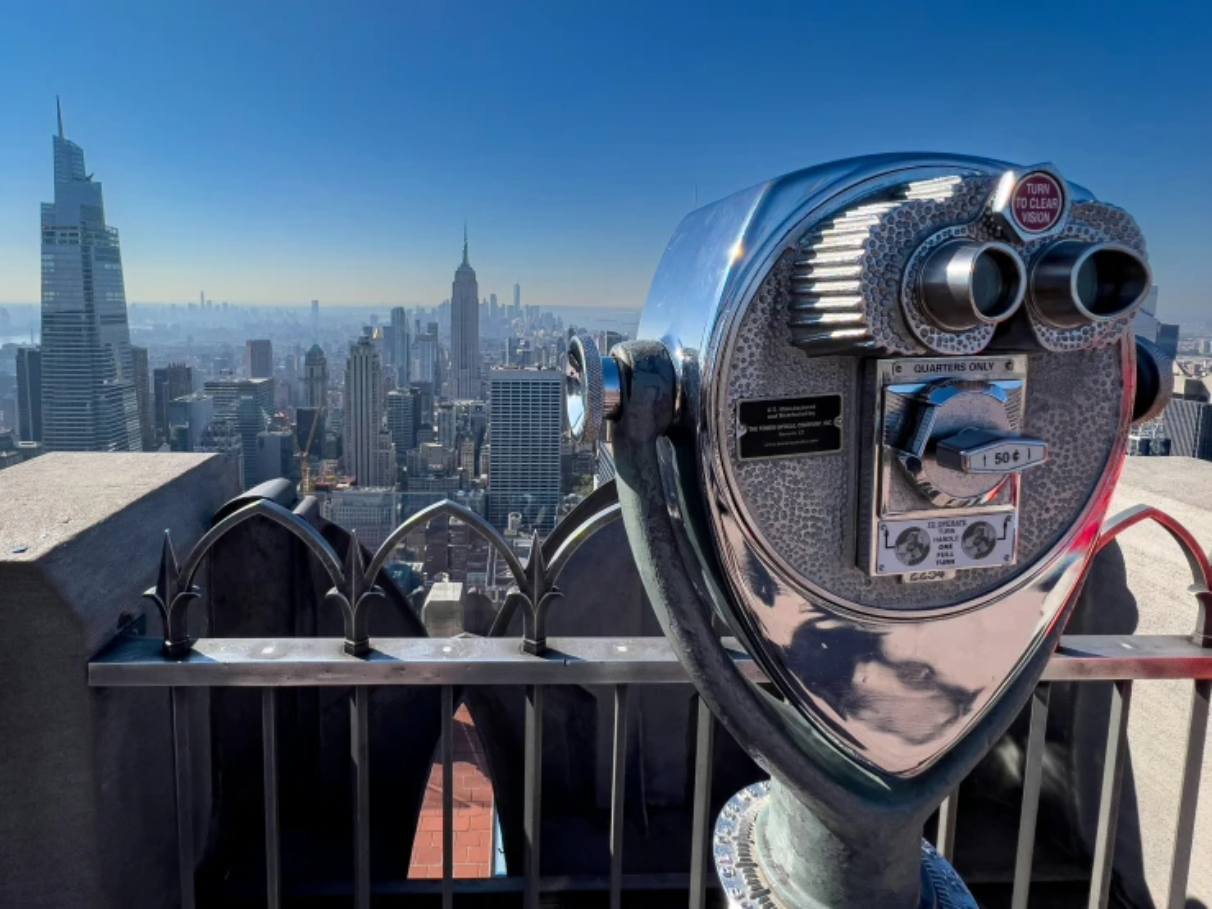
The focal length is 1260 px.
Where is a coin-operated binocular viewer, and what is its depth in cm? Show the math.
Pixel: (870, 483)
Edge pixels: (804, 903), (929, 161)
Span in the image = √((929 − 804)² + (903 − 161)²) = 752 px
Real span ≈ 56.3 cm
Depth = focal length × real span ÷ span in the image = 1260 × 56.3 ÷ 752 = 94.3 cm
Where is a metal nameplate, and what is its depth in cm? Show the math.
Pixel: (945, 543)
Edge pixels: (876, 550), (1016, 535)
Span in the image = √((1016 − 876)² + (550 − 535)²) = 141 px
Real span ≈ 10.5 cm
Depth = focal length × real span ÷ span in the image = 1260 × 10.5 ÷ 141 = 93.8 cm
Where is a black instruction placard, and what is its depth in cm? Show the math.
Pixel: (789, 425)
Edge pixels: (740, 432), (840, 420)
Span in the image = √((840 − 740)² + (432 − 420)²) = 101 px
Real span ≈ 7.3 cm
Depth = focal length × real span ÷ span in the image = 1260 × 7.3 ÷ 101 = 91.1 cm
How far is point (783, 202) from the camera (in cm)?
92.7
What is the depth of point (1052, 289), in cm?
87.4
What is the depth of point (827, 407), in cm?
92.3
